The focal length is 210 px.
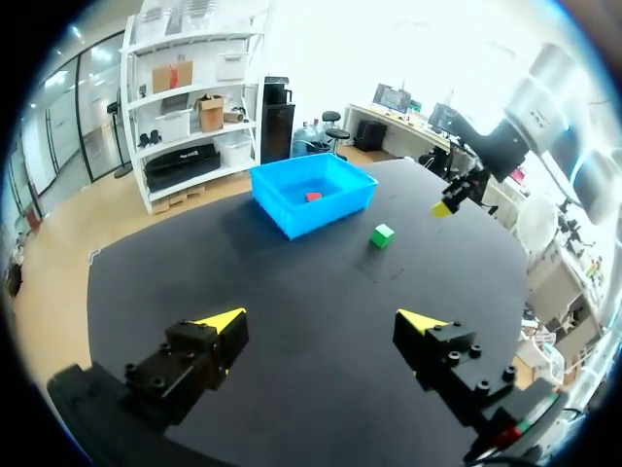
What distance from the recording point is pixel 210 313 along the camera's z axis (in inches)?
9.41

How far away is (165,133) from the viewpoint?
1.027 meters

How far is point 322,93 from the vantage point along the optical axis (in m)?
2.055

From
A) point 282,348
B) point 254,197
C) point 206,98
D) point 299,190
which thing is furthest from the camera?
point 206,98

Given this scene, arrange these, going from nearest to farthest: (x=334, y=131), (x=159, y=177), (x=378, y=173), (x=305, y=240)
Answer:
(x=305, y=240) → (x=378, y=173) → (x=159, y=177) → (x=334, y=131)

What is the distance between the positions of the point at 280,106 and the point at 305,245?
1.845 metres

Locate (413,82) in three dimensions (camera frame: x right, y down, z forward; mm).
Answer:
(1488, -2484, 2304)

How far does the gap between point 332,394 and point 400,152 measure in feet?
10.438

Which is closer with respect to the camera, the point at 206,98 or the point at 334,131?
the point at 206,98

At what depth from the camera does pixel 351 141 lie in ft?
9.288

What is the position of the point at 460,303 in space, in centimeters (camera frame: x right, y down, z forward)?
(26.3, 12.2, 30.5)

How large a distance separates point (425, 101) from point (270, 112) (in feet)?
7.899

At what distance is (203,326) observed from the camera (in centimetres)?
8.1

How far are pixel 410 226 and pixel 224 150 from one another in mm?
1705

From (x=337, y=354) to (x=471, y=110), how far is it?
3.319 m

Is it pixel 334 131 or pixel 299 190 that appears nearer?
pixel 299 190

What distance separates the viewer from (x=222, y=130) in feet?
4.322

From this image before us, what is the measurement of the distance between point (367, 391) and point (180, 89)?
1774 millimetres

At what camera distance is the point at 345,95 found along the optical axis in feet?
7.407

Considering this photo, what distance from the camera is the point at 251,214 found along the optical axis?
15.66 inches

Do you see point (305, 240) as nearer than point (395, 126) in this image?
Yes

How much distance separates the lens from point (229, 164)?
65.04 inches

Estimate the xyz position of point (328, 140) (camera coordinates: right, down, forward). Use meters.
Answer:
(0.107, -1.198, 2.319)
